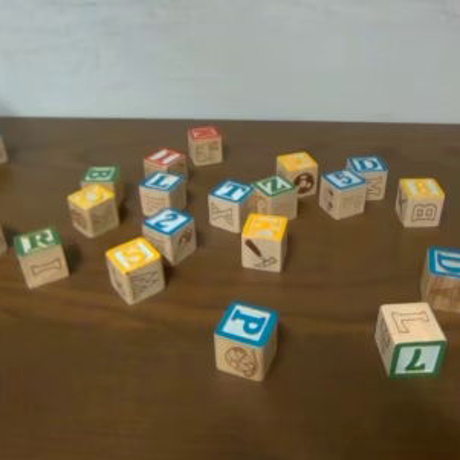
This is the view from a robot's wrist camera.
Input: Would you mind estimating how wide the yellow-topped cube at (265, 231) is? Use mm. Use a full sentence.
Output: Edge to edge, the yellow-topped cube at (265, 231) spans 33 millimetres.
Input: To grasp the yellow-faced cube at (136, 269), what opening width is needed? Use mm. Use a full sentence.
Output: A gripper closing on the yellow-faced cube at (136, 269) needs an opening of about 40 millimetres.
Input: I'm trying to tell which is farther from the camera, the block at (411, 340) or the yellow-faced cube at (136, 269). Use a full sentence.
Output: Comparing how far the block at (411, 340) and the yellow-faced cube at (136, 269) are from the camera, the farther is the yellow-faced cube.
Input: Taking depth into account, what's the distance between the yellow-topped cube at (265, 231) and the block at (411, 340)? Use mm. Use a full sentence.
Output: As the crow flies, the yellow-topped cube at (265, 231) to the block at (411, 340) is 131 millimetres.
